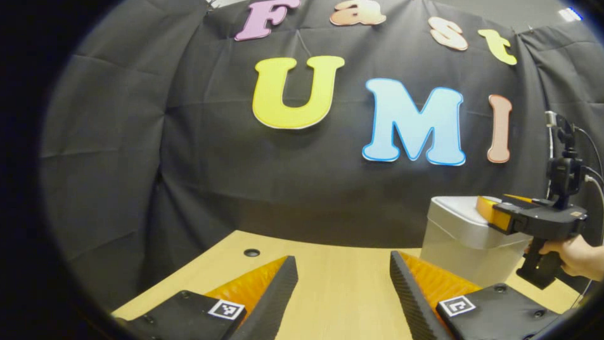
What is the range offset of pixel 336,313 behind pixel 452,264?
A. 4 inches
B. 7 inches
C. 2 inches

A. 4 inches

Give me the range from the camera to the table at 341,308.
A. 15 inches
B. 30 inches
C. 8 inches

A. 15 inches

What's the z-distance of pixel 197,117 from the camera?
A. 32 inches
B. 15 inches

A. 32 inches

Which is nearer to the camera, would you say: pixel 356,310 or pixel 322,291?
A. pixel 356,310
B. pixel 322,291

A. pixel 356,310

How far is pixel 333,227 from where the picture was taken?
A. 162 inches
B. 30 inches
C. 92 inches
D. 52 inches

B. 30 inches

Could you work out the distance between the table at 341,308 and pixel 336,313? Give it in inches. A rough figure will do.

1 inch

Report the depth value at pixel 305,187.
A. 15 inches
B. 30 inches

B. 30 inches

